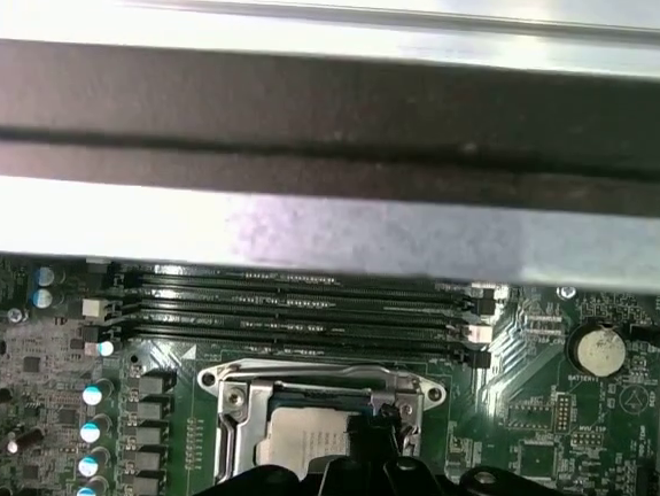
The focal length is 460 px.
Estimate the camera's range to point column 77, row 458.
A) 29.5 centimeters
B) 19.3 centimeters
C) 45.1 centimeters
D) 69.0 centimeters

B

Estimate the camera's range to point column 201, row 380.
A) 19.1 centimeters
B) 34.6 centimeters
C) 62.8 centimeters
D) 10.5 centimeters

A

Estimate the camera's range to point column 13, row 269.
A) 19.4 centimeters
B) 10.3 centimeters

A

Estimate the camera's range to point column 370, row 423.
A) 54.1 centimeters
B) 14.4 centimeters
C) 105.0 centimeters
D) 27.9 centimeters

B

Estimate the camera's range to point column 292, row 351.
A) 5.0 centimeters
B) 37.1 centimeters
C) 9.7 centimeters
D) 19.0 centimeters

D

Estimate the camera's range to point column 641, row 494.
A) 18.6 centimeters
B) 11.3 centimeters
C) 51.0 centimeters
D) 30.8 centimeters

A

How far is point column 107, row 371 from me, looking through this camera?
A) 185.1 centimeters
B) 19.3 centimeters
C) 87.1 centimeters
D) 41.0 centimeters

B

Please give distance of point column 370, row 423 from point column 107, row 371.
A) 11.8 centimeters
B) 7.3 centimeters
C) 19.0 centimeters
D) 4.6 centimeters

A

